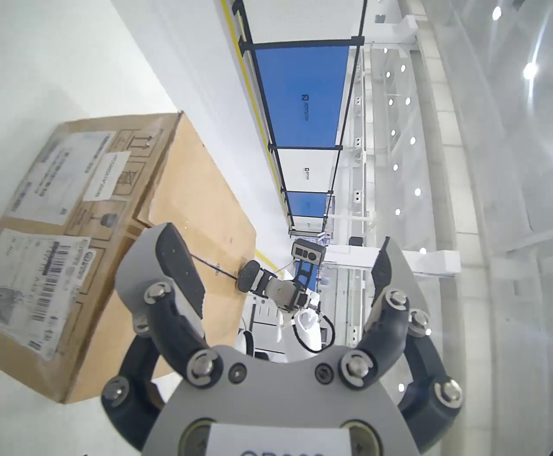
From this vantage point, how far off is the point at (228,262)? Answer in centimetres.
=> ~33.0 centimetres
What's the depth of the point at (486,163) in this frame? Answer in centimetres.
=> ~385.5 centimetres
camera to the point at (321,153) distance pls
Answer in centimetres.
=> ~321.0 centimetres
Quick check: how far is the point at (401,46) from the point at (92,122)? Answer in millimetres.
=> ~7837 millimetres
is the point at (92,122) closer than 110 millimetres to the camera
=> no
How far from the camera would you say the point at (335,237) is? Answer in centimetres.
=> ~670.5 centimetres
